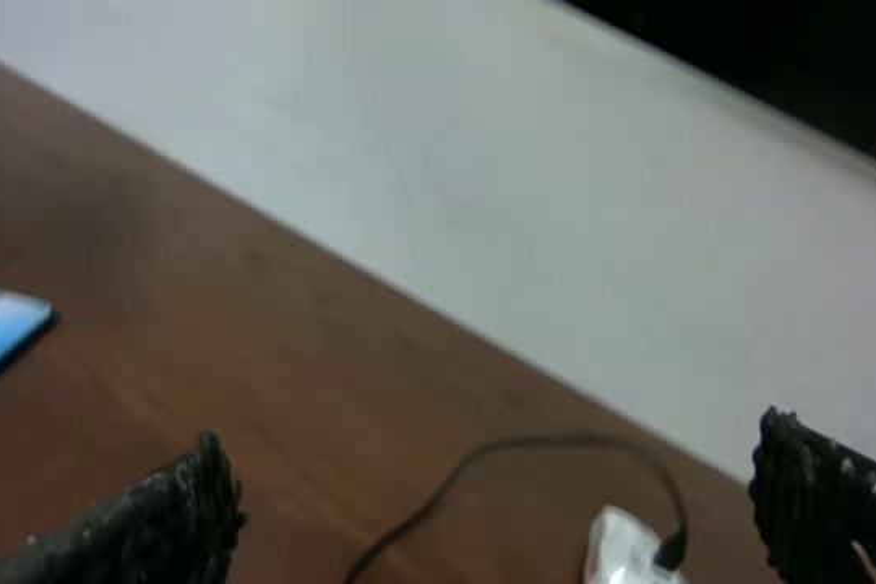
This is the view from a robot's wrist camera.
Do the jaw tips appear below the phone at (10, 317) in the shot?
yes
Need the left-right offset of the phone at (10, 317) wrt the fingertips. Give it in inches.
13.6 to the left
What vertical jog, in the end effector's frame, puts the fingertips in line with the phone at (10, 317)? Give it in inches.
4.2 down
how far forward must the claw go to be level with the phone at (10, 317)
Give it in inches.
10.4
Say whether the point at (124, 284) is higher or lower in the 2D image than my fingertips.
higher
